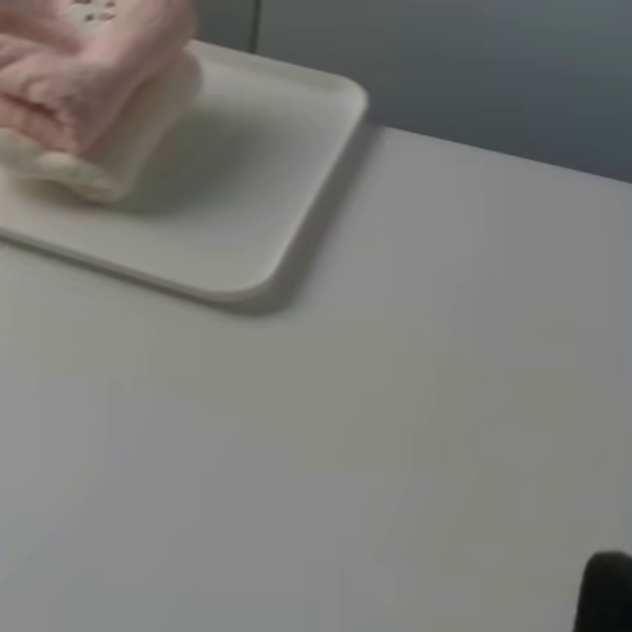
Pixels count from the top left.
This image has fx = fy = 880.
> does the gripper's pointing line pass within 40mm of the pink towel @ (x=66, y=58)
no
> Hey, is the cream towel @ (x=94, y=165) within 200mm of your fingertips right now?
no
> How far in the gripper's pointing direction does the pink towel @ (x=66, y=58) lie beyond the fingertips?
419mm
